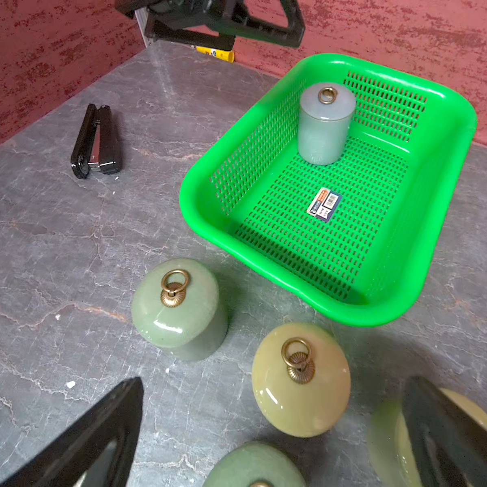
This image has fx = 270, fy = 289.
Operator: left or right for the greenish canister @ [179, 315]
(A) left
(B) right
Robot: A
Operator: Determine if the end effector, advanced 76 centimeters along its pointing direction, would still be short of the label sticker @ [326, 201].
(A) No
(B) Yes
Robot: A
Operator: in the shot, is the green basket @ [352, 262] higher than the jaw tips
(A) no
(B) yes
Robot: B
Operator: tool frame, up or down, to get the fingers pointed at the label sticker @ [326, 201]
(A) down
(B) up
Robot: A
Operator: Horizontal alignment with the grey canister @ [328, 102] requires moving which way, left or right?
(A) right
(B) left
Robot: A
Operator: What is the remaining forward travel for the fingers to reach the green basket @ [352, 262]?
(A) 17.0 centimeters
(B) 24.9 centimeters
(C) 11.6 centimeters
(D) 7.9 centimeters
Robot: B
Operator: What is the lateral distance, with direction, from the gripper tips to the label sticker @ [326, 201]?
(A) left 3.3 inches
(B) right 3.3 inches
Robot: B
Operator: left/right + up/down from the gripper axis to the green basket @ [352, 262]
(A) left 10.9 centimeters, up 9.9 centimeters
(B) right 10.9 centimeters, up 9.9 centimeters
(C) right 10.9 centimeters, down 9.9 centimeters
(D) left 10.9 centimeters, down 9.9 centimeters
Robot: C
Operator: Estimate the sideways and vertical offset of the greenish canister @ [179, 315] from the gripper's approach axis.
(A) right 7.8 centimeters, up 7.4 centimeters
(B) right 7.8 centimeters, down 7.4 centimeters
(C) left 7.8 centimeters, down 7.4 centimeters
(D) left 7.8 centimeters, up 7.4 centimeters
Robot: C
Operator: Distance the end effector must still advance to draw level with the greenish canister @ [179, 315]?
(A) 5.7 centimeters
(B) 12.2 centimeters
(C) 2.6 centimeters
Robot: B
